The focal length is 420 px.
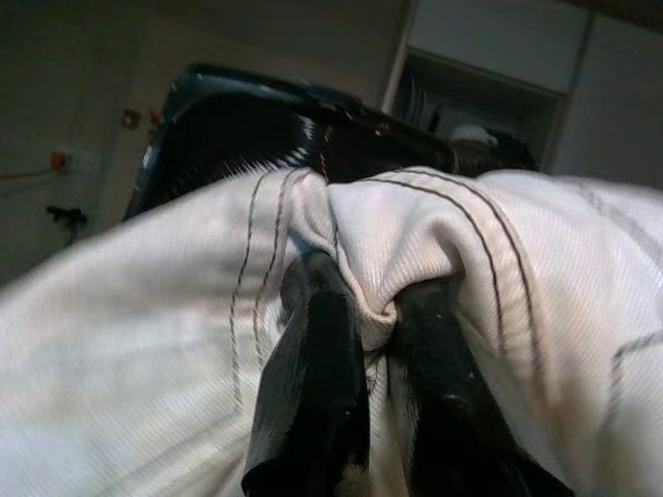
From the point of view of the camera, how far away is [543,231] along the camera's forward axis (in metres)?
0.085

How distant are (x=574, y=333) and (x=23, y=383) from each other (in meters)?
0.110

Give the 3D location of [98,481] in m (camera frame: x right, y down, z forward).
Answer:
(-0.044, 0.046, 0.080)

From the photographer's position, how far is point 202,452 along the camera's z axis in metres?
0.085

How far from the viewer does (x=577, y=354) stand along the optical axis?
78 mm

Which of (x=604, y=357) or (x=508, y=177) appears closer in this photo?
(x=604, y=357)

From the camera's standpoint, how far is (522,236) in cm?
8.3

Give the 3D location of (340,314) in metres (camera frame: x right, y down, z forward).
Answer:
(0.002, 0.012, 0.072)

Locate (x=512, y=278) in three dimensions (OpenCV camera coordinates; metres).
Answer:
(0.034, 0.007, 0.078)

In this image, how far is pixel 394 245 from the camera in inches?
3.38

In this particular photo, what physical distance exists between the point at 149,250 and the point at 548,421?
0.293 ft

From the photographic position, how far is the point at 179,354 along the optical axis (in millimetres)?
94

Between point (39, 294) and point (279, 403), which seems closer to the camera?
point (279, 403)

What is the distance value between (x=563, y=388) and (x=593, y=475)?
0.014 m

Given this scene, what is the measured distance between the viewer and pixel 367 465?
6.3 cm

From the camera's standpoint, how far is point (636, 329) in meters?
0.075

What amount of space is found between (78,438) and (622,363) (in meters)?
0.103

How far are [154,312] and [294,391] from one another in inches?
2.07

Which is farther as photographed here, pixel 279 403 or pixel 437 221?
pixel 437 221

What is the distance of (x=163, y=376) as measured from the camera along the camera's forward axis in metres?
0.090

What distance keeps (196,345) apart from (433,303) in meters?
0.056
